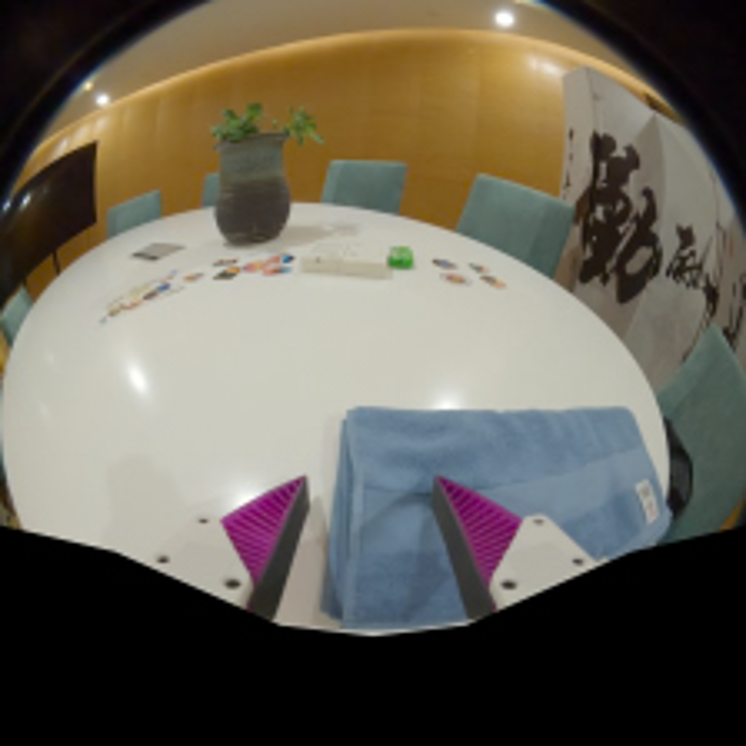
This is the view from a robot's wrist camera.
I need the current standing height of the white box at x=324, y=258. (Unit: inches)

1.1 in

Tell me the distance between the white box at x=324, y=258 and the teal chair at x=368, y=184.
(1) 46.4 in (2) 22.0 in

(1) 46.4 in

